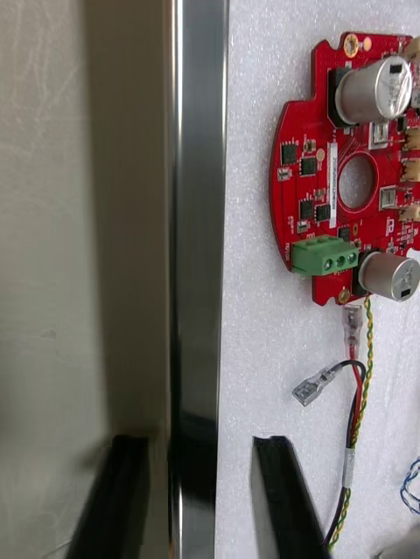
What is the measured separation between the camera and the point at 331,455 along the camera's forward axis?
0.18 m

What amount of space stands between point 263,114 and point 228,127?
15mm

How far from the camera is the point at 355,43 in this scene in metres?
0.11

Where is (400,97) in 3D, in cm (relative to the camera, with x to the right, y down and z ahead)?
(5.7, -5.3, 9.9)

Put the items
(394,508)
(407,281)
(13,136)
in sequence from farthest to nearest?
1. (394,508)
2. (407,281)
3. (13,136)

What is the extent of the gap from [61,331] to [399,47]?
5.52 inches

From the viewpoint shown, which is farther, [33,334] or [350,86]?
[350,86]

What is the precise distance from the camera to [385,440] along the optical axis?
0.696ft

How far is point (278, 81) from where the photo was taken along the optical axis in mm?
104

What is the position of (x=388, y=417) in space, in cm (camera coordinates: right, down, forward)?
(11.3, 8.4, 20.7)

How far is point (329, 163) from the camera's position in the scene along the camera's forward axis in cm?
11.5

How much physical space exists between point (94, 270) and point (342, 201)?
0.09 m

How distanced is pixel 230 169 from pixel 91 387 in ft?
0.24

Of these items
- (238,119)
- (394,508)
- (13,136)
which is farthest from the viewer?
(394,508)

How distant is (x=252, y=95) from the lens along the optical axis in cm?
10.2

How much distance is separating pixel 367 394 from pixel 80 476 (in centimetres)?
15.3

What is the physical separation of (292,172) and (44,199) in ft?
0.24

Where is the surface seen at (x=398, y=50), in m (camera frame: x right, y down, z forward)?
(0.067, -0.078, 0.116)

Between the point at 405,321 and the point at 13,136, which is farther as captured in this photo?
the point at 405,321

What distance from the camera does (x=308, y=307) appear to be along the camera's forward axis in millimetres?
143

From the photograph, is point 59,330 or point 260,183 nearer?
point 59,330

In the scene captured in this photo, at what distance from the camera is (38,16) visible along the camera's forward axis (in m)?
0.07

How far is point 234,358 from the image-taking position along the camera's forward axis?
0.411ft
